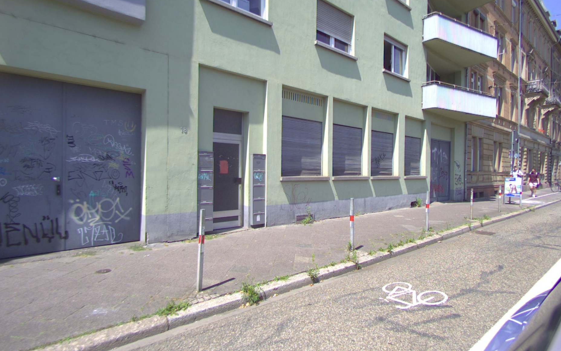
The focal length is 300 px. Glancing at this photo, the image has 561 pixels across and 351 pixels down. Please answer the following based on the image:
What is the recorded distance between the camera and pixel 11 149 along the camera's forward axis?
458cm

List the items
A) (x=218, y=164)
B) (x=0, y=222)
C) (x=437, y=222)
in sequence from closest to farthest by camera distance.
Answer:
1. (x=0, y=222)
2. (x=218, y=164)
3. (x=437, y=222)

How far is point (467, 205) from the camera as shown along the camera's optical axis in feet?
42.1

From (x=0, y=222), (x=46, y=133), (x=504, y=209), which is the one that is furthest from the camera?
(x=504, y=209)

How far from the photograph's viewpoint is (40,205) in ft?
15.8

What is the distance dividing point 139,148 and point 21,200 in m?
1.94

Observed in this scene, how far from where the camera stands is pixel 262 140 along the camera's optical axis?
7.49 meters

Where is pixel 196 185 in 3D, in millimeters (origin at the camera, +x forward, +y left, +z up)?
(6240, 1759, -206)

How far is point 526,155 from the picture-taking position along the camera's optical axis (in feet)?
78.4

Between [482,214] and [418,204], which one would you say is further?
[418,204]

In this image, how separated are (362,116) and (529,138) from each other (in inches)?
885

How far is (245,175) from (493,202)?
513 inches

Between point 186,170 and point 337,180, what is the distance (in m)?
4.77

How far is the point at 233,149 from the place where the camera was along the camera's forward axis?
723 centimetres

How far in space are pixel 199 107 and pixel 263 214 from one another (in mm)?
2853

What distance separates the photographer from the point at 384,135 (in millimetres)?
11245

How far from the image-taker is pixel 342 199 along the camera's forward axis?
9301 millimetres

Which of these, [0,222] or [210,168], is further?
[210,168]

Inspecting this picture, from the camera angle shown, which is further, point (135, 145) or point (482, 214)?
point (482, 214)

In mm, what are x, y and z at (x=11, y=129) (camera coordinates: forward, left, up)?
(4571, 4152, 683)

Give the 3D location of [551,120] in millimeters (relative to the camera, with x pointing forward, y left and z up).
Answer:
(30491, -27245, 5359)

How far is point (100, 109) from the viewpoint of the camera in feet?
17.5

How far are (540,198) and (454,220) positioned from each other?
1323 cm
